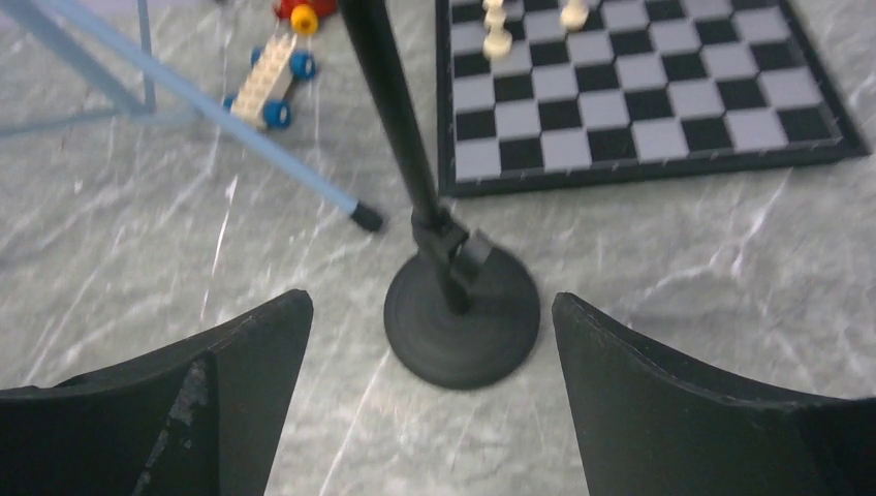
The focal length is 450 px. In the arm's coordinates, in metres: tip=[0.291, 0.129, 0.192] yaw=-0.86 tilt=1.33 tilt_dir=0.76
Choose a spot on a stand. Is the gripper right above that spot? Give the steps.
Stand: at (464, 305)
Going straight down, the gripper lands at: (484, 386)
Offset right in the image ≈ -0.010 m
Offset up in the image ≈ 0.052 m
Image right, in the arm's axes = (cos(yaw), sin(yaw)) = (cos(-0.86), sin(-0.86)) = (0.652, -0.758)
Image up, in the arm's axes = (-sin(yaw), cos(yaw)) = (0.758, 0.652)
Move = offset right * image right + offset up * image up = -0.010 * (0.652, -0.758) + 0.052 * (0.758, 0.652) = (0.033, 0.041) m
Goal = tip + move = (0.291, 0.129) + (0.033, 0.041) = (0.324, 0.170) m
Length of the move = sqrt(0.033^2 + 0.041^2) = 0.053 m
Lined up (within 0.02 m)? 0.053 >= 0.02, so no
